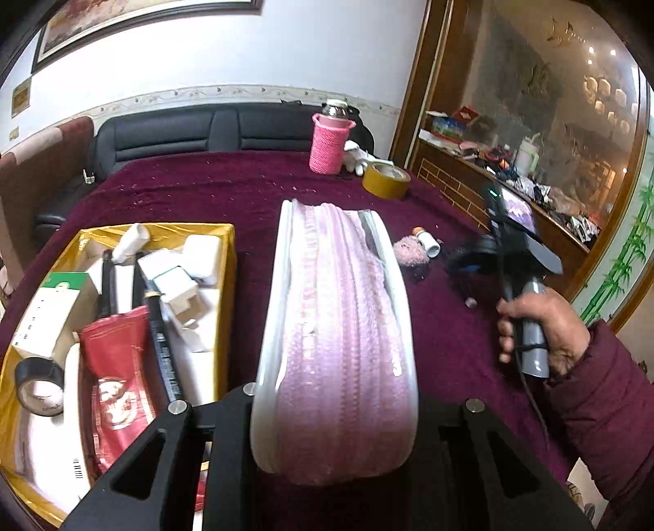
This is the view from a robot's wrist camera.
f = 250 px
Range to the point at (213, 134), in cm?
116.4 cm
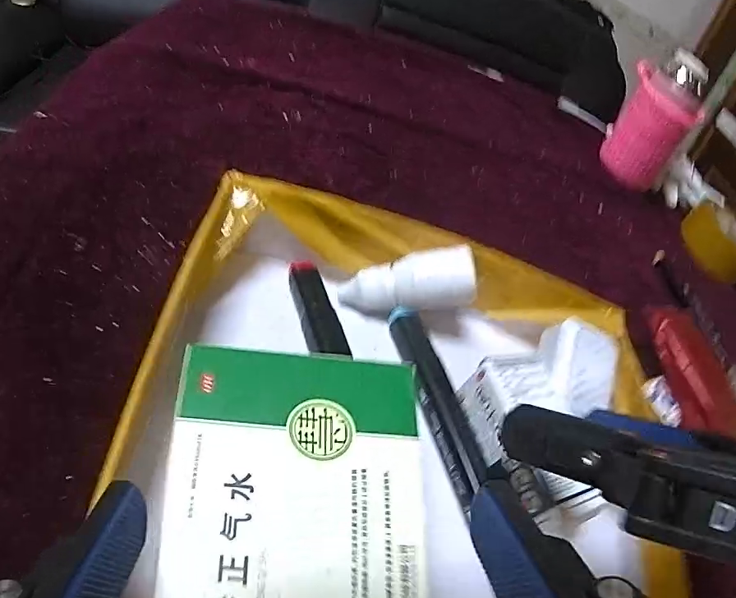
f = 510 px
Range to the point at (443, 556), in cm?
17.3 cm
